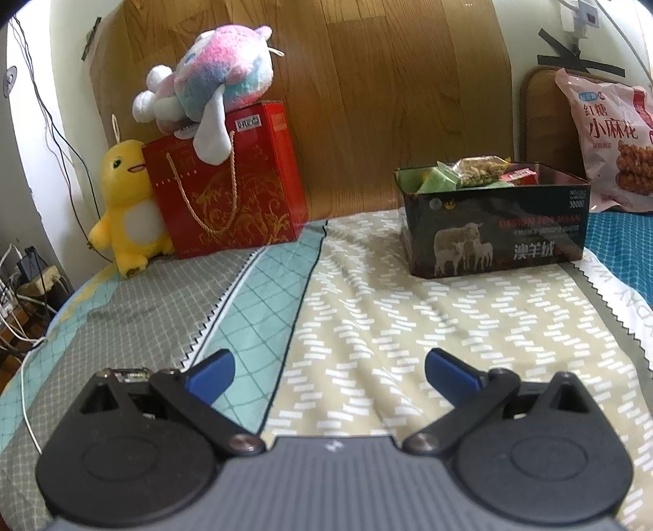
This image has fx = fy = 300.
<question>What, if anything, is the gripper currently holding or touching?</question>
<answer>Nothing</answer>
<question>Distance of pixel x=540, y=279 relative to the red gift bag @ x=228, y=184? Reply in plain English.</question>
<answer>A string stretched from the red gift bag @ x=228, y=184 to pixel x=540, y=279 would measure 37.5 cm.</answer>
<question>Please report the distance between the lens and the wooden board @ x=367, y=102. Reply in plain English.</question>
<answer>In this image, the depth of the wooden board @ x=367, y=102 is roughly 38.2 cm.</answer>
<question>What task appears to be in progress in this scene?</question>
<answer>Sorting or packing items on a bed</answer>
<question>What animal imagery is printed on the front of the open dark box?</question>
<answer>The front of the box shows pale, sheep-like animals.</answer>
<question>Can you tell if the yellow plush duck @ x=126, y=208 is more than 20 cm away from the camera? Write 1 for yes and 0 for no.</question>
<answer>1</answer>
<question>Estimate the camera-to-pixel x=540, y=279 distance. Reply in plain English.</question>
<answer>Pixel x=540, y=279 has a depth from the camera of 22.9 cm.</answer>
